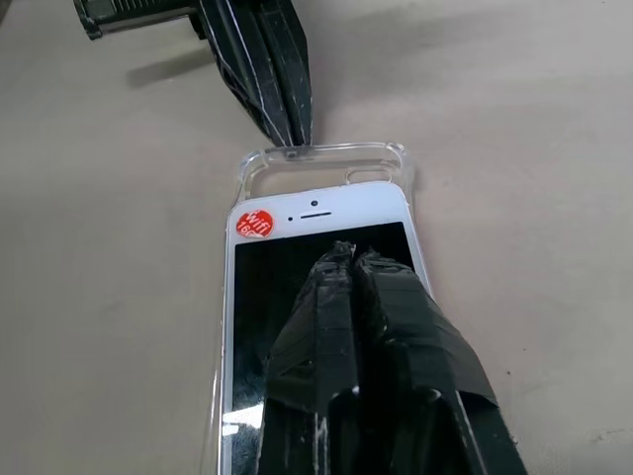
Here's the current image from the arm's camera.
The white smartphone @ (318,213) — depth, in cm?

approx. 12.3 cm

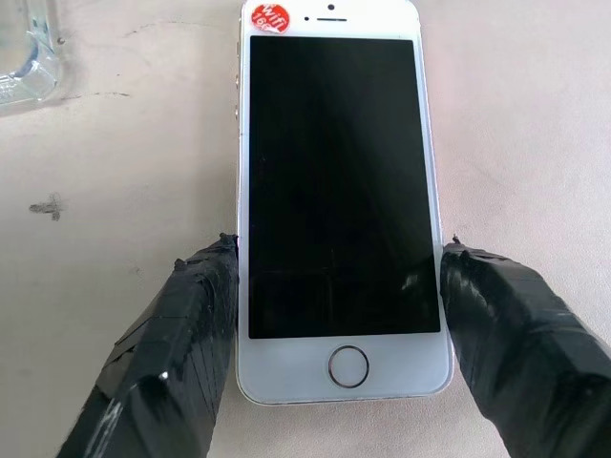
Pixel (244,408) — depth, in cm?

approx. 9.9 cm

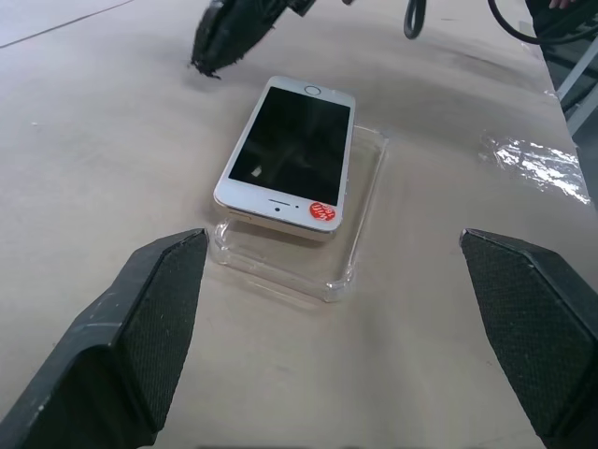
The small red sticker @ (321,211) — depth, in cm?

approx. 15.8 cm

